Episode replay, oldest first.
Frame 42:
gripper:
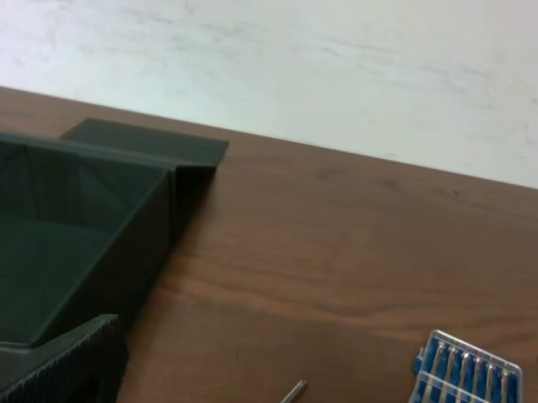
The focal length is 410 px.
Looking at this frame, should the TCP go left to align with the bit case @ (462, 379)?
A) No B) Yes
A)
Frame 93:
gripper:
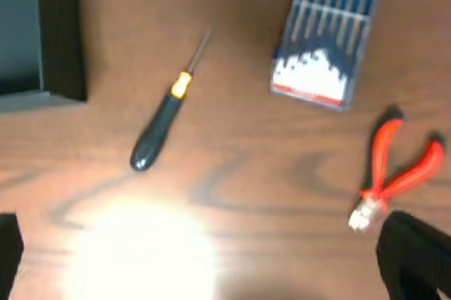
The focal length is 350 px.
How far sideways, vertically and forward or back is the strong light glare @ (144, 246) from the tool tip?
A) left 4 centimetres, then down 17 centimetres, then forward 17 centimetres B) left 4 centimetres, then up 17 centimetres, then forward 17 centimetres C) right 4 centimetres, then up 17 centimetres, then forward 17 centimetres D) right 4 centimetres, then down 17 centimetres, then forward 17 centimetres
A)
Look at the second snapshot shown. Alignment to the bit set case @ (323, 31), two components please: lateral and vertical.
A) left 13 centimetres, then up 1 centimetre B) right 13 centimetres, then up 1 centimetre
B)
